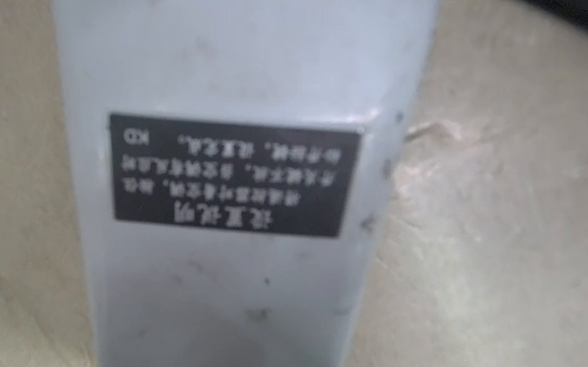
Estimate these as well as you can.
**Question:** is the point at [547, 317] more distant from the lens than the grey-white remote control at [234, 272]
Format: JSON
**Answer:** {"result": true}

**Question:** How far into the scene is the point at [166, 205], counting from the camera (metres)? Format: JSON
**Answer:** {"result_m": 0.058}

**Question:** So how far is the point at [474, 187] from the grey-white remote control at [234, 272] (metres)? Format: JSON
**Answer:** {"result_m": 0.049}

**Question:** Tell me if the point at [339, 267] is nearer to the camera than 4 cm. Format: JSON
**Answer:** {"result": false}

